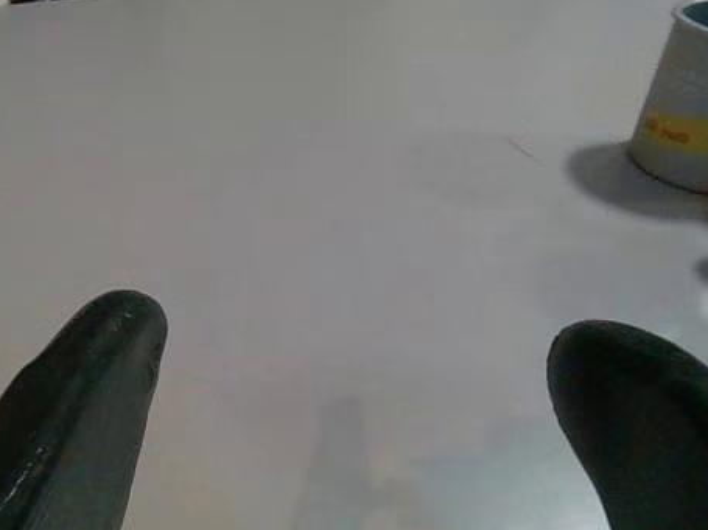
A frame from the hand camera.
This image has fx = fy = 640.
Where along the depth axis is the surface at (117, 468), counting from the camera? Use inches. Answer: 3.1 inches
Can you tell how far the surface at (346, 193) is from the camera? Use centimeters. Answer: 31.0 centimeters
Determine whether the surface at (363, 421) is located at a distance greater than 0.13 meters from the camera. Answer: yep
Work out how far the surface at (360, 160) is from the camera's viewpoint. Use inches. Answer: 13.3 inches
